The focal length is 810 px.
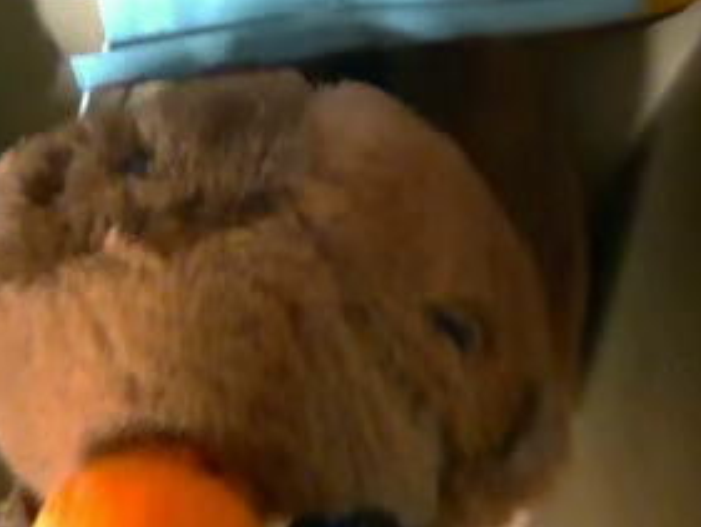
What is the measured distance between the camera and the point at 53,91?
16.6 centimetres

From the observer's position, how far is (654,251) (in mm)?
132

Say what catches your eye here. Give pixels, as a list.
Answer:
- brown plush (270, 313)

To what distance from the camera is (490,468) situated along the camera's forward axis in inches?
3.86

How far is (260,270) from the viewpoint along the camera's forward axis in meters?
0.09

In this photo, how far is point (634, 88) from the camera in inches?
5.97

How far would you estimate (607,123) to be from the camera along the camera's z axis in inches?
6.08

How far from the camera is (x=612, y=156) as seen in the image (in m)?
0.16

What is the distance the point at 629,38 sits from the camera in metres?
0.15
